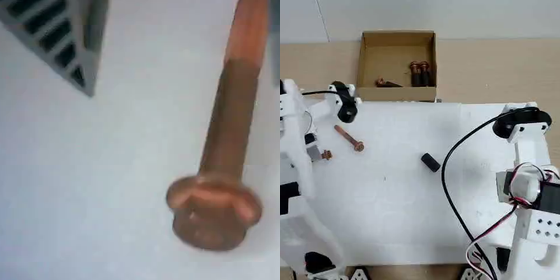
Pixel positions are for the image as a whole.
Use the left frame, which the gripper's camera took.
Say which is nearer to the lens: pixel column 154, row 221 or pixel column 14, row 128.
Pixel column 14, row 128
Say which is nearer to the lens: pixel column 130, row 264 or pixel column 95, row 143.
Pixel column 95, row 143
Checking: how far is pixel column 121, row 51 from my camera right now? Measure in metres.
0.148 metres
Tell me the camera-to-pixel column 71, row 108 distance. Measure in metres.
0.159 metres
